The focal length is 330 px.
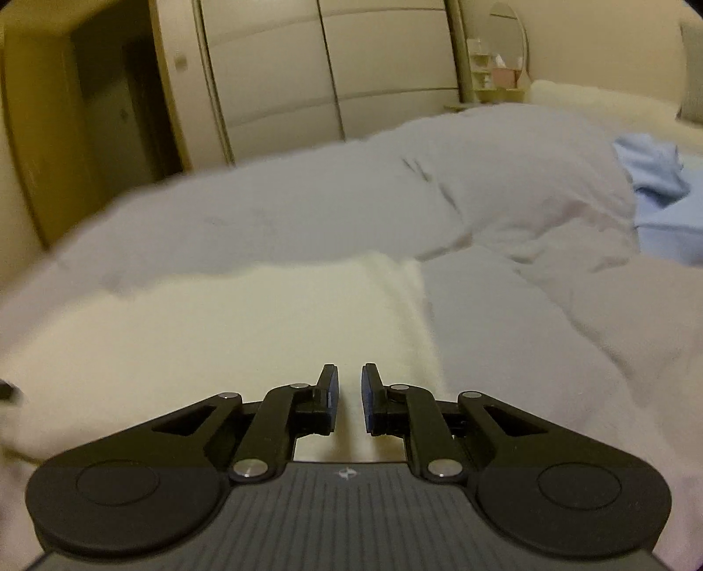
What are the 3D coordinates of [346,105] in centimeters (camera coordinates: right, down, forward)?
(-5.2, -131.0, 192.5)

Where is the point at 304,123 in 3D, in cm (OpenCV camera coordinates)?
(-34.0, -119.4, 196.6)

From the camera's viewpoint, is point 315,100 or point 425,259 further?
point 315,100

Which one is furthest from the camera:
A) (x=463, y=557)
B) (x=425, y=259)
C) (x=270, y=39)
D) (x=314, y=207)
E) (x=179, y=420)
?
(x=270, y=39)

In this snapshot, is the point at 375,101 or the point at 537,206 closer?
the point at 537,206

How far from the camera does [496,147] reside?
0.430 metres

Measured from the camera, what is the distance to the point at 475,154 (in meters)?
0.441

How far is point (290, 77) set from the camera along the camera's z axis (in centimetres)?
176.9

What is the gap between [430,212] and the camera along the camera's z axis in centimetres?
40.2

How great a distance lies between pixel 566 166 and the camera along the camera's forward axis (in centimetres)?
35.7

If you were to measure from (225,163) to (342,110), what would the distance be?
88.5cm

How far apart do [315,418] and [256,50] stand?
235.4 centimetres

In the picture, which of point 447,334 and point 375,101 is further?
point 375,101

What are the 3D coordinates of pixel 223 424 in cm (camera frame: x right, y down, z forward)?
(-3.3, 3.2, 7.4)

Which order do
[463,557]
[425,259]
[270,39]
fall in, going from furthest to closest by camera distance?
1. [270,39]
2. [425,259]
3. [463,557]

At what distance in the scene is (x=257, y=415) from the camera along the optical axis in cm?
8.0

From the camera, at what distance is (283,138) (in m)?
2.001

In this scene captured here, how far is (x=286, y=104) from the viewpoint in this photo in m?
1.875

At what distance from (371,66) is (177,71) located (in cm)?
133.1

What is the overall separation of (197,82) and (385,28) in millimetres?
1315

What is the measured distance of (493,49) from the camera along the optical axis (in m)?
1.225

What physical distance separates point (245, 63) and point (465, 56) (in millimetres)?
1392

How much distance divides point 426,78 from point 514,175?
2.044 meters
